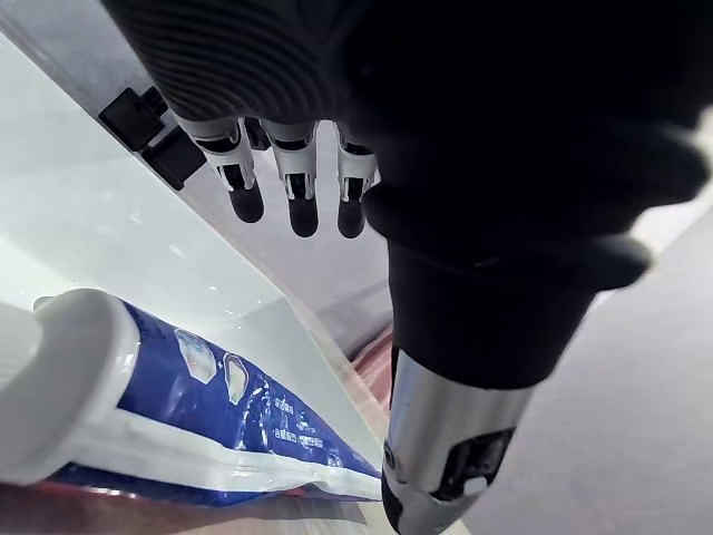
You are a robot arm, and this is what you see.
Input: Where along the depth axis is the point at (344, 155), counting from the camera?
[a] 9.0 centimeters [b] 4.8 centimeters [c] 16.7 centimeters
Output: c
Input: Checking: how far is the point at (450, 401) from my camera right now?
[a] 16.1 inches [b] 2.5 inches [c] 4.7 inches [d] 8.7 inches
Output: b
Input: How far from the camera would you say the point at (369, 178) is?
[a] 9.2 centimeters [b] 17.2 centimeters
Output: b
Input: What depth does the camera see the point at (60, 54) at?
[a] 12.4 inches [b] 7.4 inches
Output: a
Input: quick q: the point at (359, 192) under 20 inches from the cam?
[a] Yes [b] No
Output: a
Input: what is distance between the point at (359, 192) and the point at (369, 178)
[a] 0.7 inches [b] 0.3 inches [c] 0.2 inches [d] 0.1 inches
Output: a
